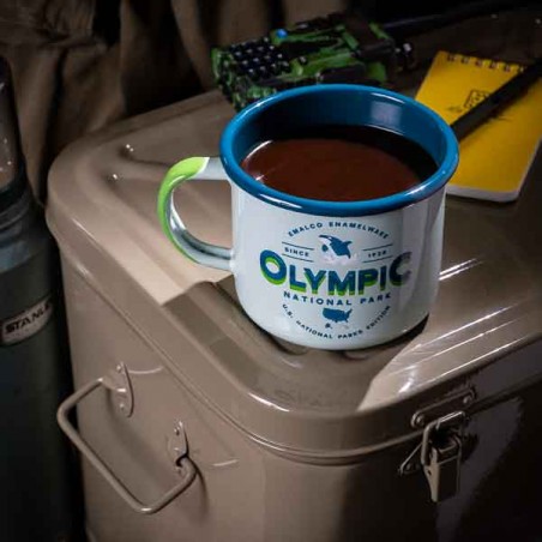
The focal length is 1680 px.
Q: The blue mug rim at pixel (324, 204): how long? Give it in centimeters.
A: ~9.3 centimetres
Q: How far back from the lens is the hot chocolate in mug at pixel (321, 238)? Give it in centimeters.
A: ~66.1 centimetres
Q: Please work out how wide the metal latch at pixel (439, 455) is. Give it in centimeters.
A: ~2.1 centimetres
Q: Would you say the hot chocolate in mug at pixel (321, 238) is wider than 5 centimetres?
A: yes
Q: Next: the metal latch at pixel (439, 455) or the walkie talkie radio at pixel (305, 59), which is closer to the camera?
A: the metal latch
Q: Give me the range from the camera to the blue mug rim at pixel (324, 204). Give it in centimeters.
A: ~65.3 centimetres
